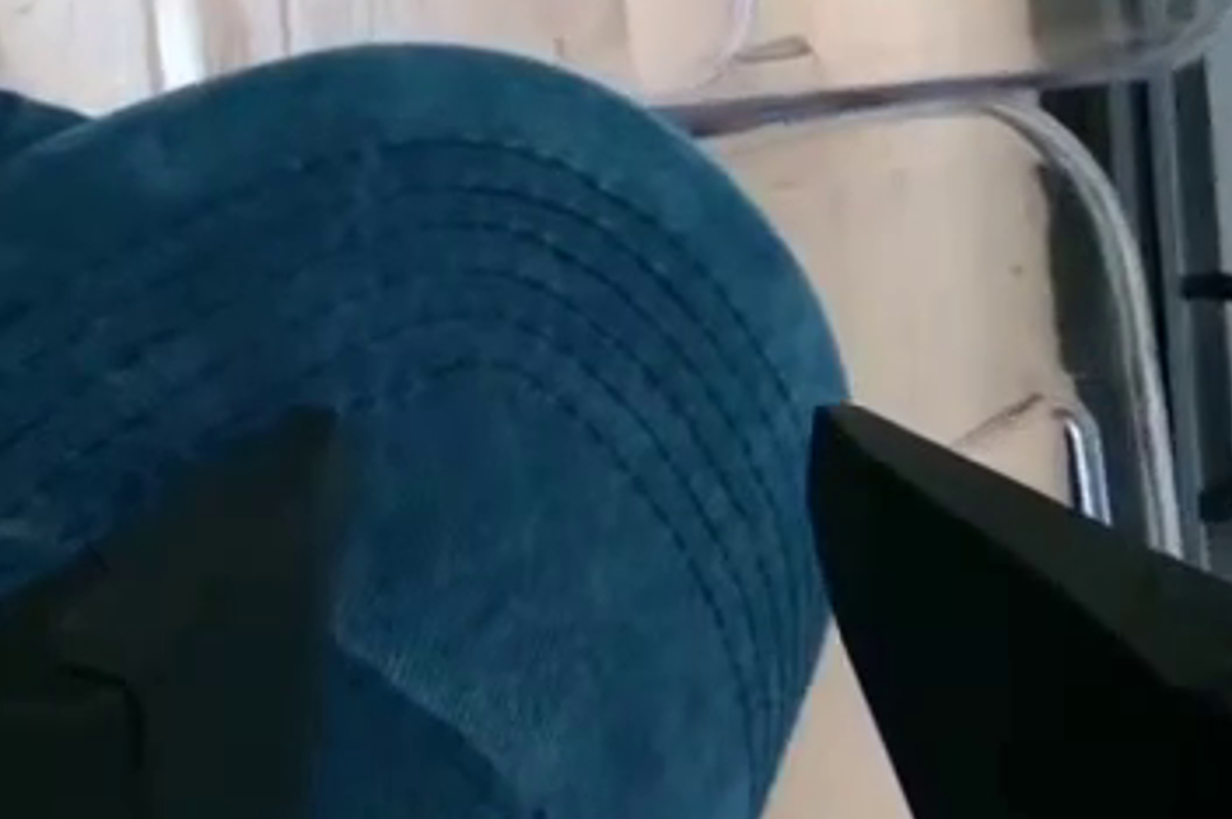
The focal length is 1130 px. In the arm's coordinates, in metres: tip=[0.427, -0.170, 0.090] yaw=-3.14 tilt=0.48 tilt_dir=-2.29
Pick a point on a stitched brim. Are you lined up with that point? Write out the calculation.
Stitched brim: pixel (484, 288)
Going straight down, the gripper lands at: (565, 449)
Offset right in the picture ≈ -0.007 m
Offset up in the picture ≈ 0.015 m
Picture right, in the arm's axes = (cos(yaw), sin(yaw)) = (cos(-3.14), sin(-3.14)) = (-1.000, -0.002)
Picture up, in the arm's axes = (-sin(yaw), cos(yaw)) = (0.002, -1.000)
Move = offset right × picture right + offset up × picture up = -0.007 × (-1.000, -0.002) + 0.015 × (0.002, -1.000) = (0.007, -0.015) m
Goal = tip + move = (0.427, -0.170) + (0.007, -0.015) = (0.434, -0.185) m
Distance to move = √(0.007² + (-0.015)²) = 0.017 m
Lined up (within 0.02 m)? 0.017 < 0.02, so yes
